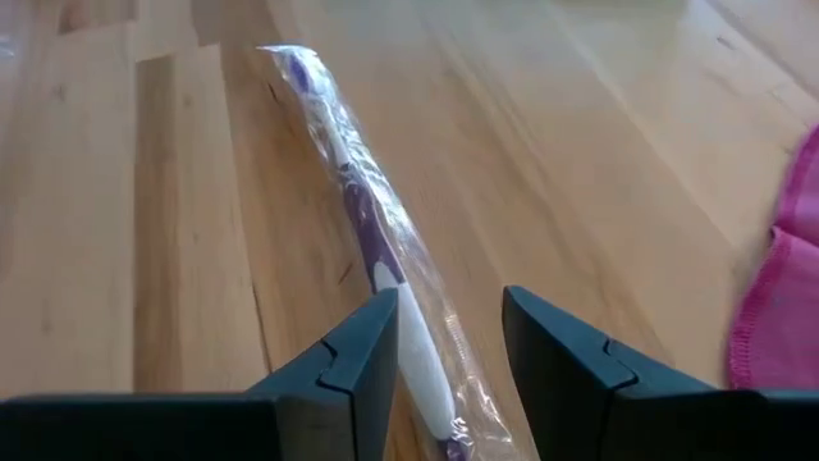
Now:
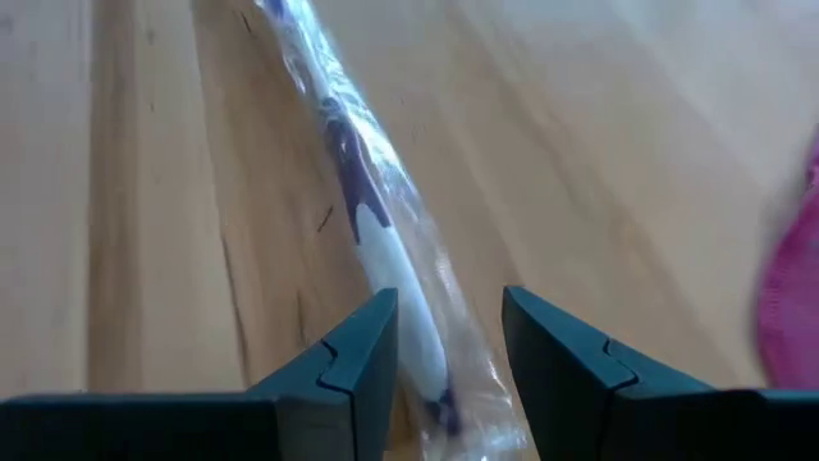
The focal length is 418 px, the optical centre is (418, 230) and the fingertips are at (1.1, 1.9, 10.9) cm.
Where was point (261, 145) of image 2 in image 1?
[287, 206]
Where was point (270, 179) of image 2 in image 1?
[296, 238]
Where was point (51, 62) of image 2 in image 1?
[100, 124]
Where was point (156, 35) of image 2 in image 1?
[193, 101]
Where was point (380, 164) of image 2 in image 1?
[395, 226]
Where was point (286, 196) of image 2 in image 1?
[310, 254]
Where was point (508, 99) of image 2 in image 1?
[508, 167]
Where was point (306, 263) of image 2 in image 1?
[328, 311]
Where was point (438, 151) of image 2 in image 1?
[446, 215]
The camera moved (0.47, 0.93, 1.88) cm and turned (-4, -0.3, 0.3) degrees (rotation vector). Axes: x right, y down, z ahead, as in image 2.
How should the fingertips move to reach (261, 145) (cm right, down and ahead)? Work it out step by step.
Match in image 1: (287, 206)
Lens distortion: small
Without the rotation = (287, 206) rotated by (4, 0.3, -0.3) degrees = (288, 177)
Disparity in y = 177 - 145 = 32 px
Pixels from centre = 177 - 230 = -53 px
Depth = (focal length * move down - pixels from centre * move ahead) / disparity = (418 * 0.93 - (-53) * 1.88) / 32 = (388.74 - (-99.64)) / 32 = 488.38 / 32 = 15.3 cm
Right of the camera = (x - centre x) * depth / focal length = (261 - 418) * 15.3 / 418 = -5.7 cm
Down from the camera = (y - centre y) * depth / focal length = (145 - 230) * 15.3 / 418 = -3.1 cm
From the fingertips = (right, down, depth) - fingertips = (-5.7, -3.1, 15.3) - (1.1, 1.9, 10.9) = (-6.8, -5.0, 4.4) cm
Would the fingertips close on that exact spot? no
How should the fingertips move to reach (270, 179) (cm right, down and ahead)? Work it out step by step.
Match in image 1: (296, 238)
Lens distortion: small
Without the rotation = (296, 238) rotated by (4, 0.3, -0.3) degrees = (298, 209)
Disparity in y = 209 - 179 = 30 px
Pixels from centre = 209 - 230 = -21 px
Depth = (focal length * move down - pixels from centre * move ahead) / disparity = (418 * 0.93 - (-21) * 1.88) / 30 = (388.74 - (-39.48)) / 30 = 428.22 / 30 = 14.3 cm
Right of the camera = (x - centre x) * depth / focal length = (270 - 418) * 14.3 / 418 = -5.1 cm
Down from the camera = (y - centre y) * depth / focal length = (179 - 230) * 14.3 / 418 = -1.7 cm
From the fingertips = (right, down, depth) - fingertips = (-5.1, -1.7, 14.3) - (1.1, 1.9, 10.9) = (-6.2, -3.6, 3.4) cm
Would the fingertips close on that exact spot? no
